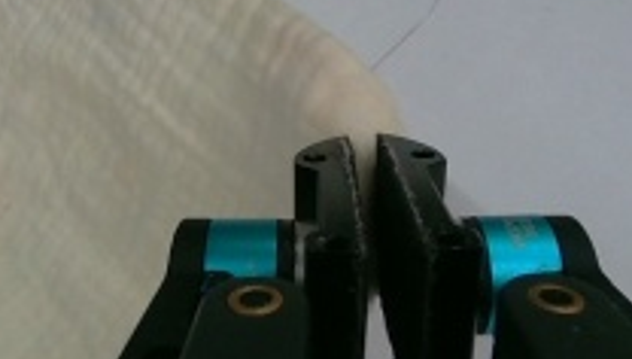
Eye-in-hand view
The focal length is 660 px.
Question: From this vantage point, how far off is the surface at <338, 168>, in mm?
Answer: 99

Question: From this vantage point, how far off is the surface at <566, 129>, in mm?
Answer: 197

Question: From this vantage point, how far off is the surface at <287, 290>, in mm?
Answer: 72

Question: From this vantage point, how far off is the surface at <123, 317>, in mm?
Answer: 182

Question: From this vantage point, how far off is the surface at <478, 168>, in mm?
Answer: 194

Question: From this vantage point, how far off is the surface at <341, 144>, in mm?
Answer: 113

